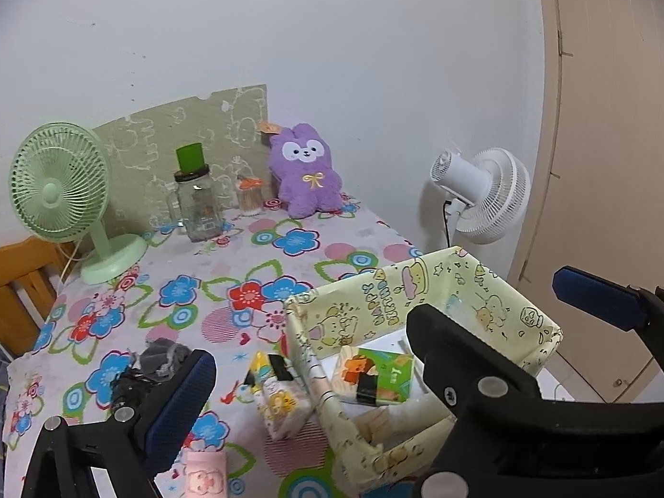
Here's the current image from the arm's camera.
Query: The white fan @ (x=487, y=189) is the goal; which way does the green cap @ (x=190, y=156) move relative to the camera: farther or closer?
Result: farther
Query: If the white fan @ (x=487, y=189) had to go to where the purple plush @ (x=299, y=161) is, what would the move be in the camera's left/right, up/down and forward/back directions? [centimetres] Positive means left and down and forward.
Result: (47.6, -0.8, -11.5)
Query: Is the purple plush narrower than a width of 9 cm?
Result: Nope.
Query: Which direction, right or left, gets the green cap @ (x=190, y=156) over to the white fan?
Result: right
